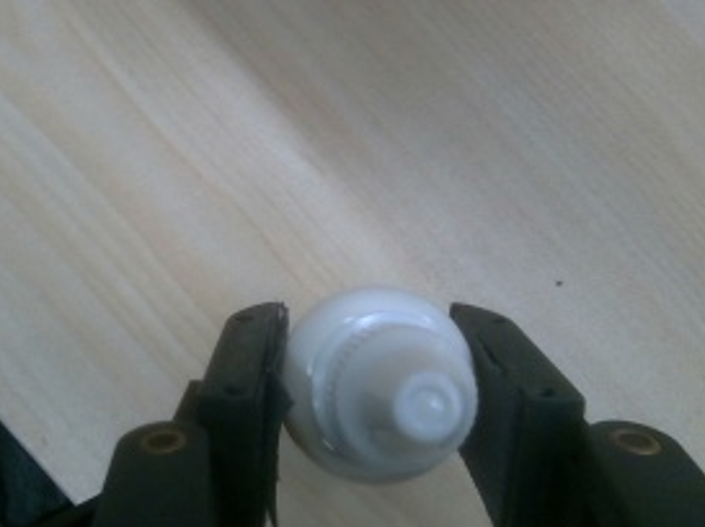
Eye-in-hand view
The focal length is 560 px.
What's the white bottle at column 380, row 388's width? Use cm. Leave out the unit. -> 2.8
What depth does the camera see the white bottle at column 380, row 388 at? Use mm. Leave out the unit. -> 73
